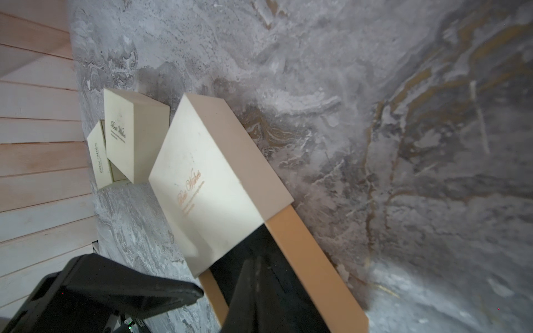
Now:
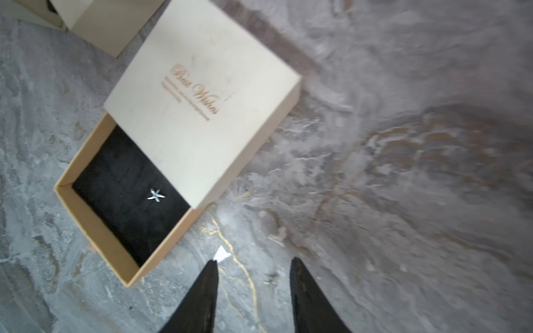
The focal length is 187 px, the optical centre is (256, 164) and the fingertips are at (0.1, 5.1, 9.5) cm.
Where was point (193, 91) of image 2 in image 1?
[188, 189]
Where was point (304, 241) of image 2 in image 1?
[373, 275]
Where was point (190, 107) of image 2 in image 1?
[197, 196]
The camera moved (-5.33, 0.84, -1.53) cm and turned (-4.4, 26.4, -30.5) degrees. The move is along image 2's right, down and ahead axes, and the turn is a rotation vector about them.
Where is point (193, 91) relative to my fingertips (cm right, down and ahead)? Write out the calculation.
Same point in image 1: (188, 189)
Lens distortion: small
Corrected for the turn = (188, 189) rotated by (4.4, -26.4, 30.5) degrees = (64, 101)
Parallax in x = 64 − 193 = -129 px
Pixels from centre = 64 − 256 = -192 px
Depth = (focal length × move right − pixels from centre × move ahead) ÷ parallax = (187 × (-5.33) − (-192) × (-1.53)) ÷ (-129) = (-996.71 − 293.76) ÷ (-129) = -1290.47 ÷ (-129) = 10.0 cm
Right of the camera ≈ -3.3 cm
Down from the camera ≈ -3.7 cm
From the fingertips = (right, down, depth) − fingertips = (-3.3, -3.7, 10.0) − (0.1, 5.1, 9.5) = (-3.4, -8.8, 0.5) cm
If I closed now, would that point be between the fingertips? no
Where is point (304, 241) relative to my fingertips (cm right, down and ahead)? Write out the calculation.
Same point in image 1: (373, 275)
Lens distortion: small
Corrected for the turn = (373, 275) rotated by (4.4, -26.4, 30.5) degrees = (219, 265)
Parallax in x = 219 − 304 = -85 px
Pixels from centre = 219 − 256 = -37 px
Depth = (focal length × move right − pixels from centre × move ahead) ÷ parallax = (187 × (-5.33) − (-37) × (-1.53)) ÷ (-85) = (-996.71 − 56.61) ÷ (-85) = -1053.32 ÷ (-85) = 12.4 cm
Right of the camera ≈ 3.2 cm
Down from the camera ≈ 4.8 cm
From the fingertips = (right, down, depth) − fingertips = (3.2, 4.8, 12.4) − (0.1, 5.1, 9.5) = (3.1, -0.3, 2.9) cm
If I closed now, would that point be between the fingertips? no
